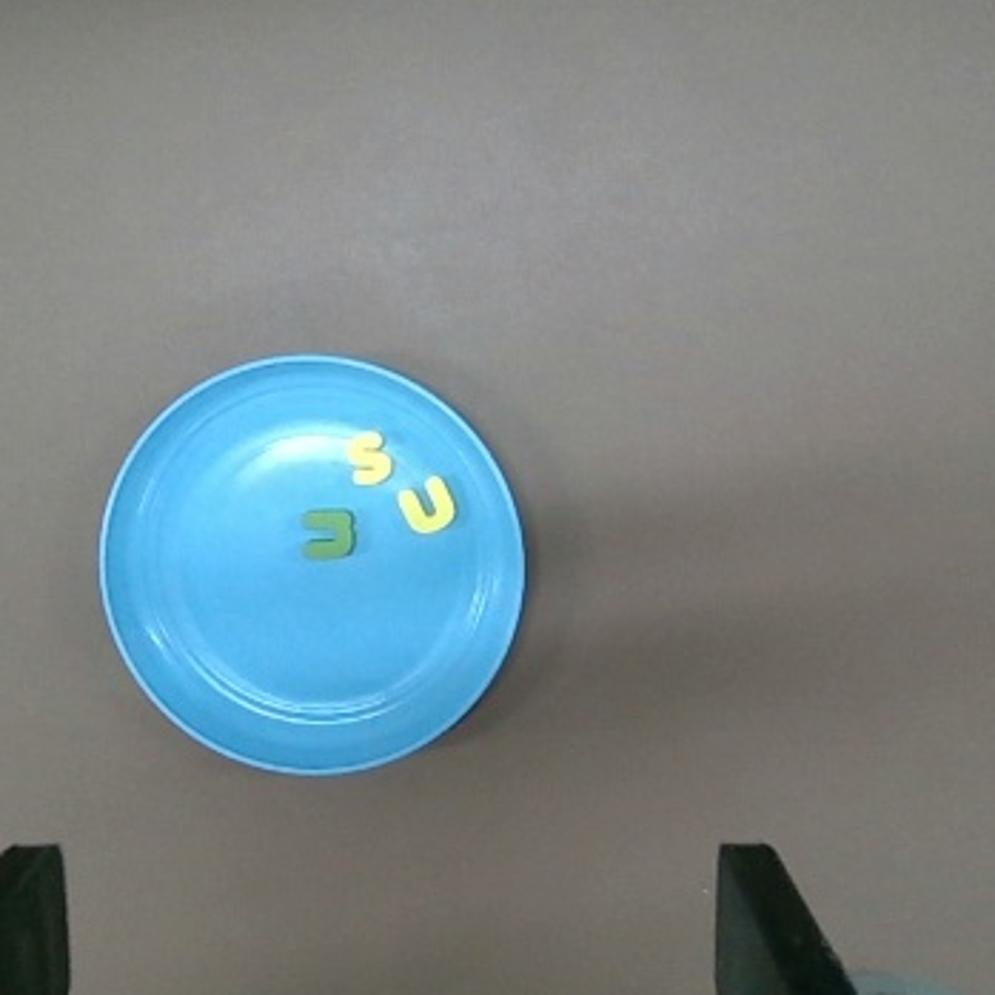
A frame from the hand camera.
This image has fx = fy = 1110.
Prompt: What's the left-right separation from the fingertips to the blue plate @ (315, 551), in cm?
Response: left 6.2

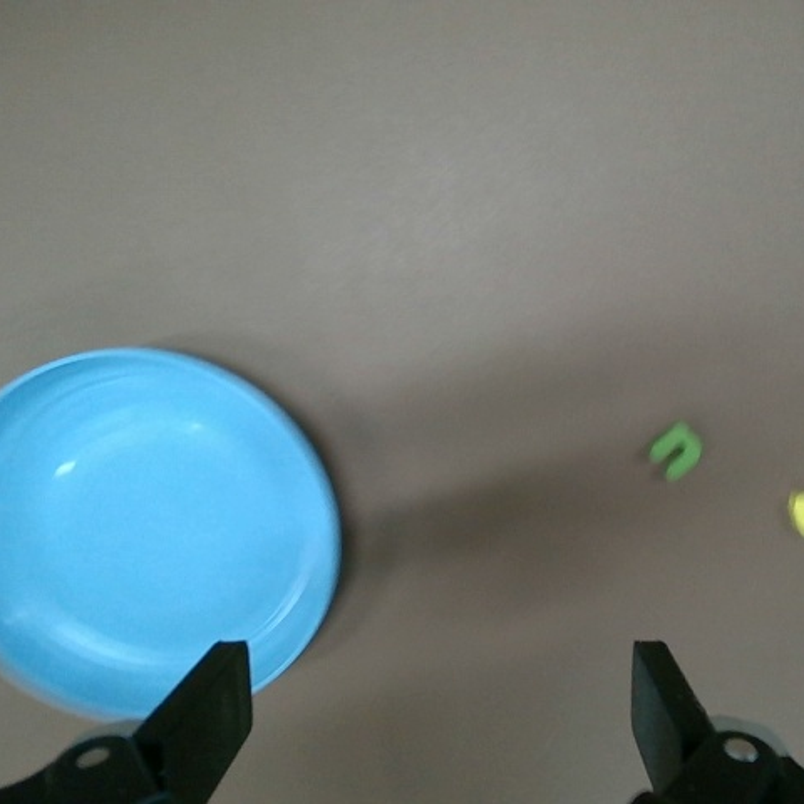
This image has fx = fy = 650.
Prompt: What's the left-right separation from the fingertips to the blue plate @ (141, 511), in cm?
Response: left 17.3

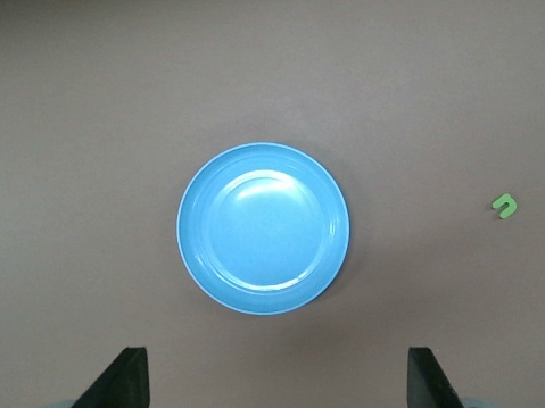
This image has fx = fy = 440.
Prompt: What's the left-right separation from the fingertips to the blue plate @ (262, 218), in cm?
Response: left 4.3

